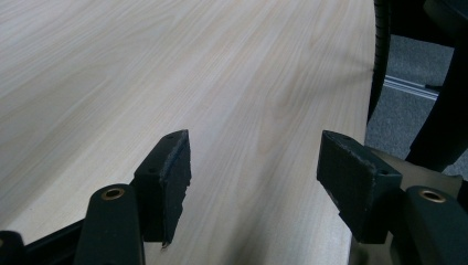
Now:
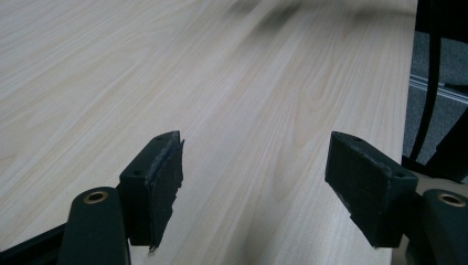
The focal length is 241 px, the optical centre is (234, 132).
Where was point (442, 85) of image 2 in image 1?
[422, 86]
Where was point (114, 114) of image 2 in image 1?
[83, 129]
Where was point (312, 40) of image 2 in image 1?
[280, 49]
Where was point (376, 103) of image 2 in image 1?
[339, 108]
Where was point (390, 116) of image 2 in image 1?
[351, 120]
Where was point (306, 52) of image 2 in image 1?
[273, 61]
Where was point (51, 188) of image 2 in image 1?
[15, 205]
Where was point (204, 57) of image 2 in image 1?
[174, 70]
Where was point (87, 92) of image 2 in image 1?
[57, 108]
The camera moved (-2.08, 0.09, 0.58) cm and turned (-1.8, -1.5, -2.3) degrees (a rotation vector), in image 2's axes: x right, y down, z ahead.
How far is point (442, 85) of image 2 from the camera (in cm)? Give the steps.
In image 1: (422, 86)
Lens distortion: small
Corrected for the turn = (422, 86) rotated by (1.8, 1.5, 2.3) degrees = (435, 85)
Shift in x = 435 - 442 = -7 px, too small to triangulate
Depth ≈ 110.3 cm
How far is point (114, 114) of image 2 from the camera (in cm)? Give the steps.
In image 1: (83, 129)
Lens distortion: small
Corrected for the turn = (83, 129) rotated by (1.8, 1.5, 2.3) degrees = (92, 116)
Shift in x = 92 - 114 = -22 px
Pixels from centre = 92 - 234 = -142 px
Depth = (focal length × move right - pixels from centre × move ahead) / shift = (241 × (-2.08) - (-142) × 0.58) / (-22) = (-501.28 - (-82.36)) / (-22) = -418.92 / (-22) = 19.0 cm
